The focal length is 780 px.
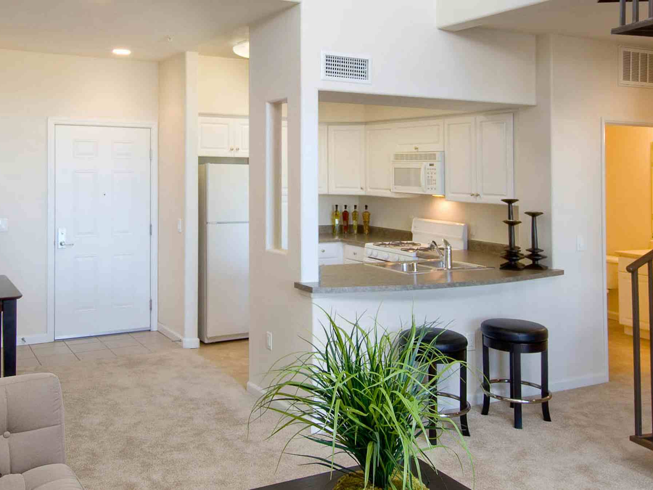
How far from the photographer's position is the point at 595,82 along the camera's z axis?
16.8 feet

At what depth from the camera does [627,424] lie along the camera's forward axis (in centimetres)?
432

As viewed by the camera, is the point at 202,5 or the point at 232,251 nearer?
the point at 202,5

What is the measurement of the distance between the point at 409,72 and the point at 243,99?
7.12ft

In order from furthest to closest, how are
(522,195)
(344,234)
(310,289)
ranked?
(344,234)
(522,195)
(310,289)

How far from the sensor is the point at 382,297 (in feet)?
14.3

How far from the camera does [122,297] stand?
6590 mm

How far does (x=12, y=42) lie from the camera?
5.52 m

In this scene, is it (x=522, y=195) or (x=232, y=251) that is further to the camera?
(x=232, y=251)

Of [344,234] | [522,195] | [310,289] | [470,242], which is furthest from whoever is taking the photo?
[344,234]

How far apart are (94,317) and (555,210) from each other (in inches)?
149

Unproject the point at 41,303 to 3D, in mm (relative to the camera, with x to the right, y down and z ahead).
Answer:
(-2305, 476, 6201)

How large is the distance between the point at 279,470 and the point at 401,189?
3.26m

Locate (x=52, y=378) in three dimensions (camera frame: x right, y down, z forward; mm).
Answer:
(-960, 468, 2687)

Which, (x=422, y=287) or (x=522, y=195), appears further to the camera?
(x=522, y=195)

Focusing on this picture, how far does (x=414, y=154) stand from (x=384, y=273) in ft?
5.64

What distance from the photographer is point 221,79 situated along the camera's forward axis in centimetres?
624

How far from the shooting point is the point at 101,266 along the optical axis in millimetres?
6455

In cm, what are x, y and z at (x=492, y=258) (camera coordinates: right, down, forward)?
(118, 10, 563)

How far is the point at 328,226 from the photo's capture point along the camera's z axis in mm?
7423

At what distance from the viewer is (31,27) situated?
5.03m

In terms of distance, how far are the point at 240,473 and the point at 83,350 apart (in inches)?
114

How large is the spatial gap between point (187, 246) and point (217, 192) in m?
0.49
